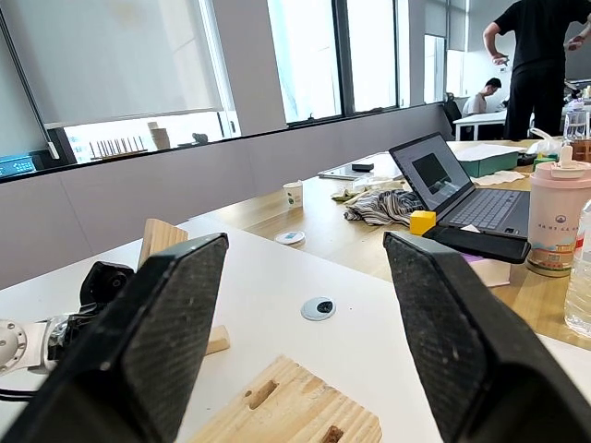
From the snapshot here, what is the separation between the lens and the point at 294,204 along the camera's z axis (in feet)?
3.416

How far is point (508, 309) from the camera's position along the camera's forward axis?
2.33 inches

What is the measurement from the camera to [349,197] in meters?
1.028

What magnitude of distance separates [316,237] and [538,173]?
0.467 metres

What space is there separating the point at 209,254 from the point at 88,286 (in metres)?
0.308

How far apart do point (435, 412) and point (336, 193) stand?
41.79 inches

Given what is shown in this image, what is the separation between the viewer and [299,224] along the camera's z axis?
0.859 metres

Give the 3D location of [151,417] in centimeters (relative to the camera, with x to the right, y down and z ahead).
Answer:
(-3.3, 4.1, 6.2)

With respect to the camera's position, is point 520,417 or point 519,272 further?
point 519,272

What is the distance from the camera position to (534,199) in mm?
467

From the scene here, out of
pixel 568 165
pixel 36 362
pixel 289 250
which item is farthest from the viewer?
pixel 289 250

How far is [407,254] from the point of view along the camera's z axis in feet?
0.270

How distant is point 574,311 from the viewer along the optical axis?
350mm

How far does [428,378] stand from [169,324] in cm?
6.8

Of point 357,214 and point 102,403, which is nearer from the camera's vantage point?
point 102,403

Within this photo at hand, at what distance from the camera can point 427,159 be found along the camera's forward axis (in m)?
0.804

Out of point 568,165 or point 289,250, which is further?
point 289,250

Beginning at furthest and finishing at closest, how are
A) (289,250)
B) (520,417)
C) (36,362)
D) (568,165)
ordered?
(289,250)
(568,165)
(36,362)
(520,417)

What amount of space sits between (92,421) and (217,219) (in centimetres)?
101.4

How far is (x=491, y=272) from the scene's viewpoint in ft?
1.537

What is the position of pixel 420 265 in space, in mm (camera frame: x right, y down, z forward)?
(31, 9, 73)

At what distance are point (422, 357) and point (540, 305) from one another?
1.585 ft

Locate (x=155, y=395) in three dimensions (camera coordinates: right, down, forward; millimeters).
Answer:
(-33, 37, 63)
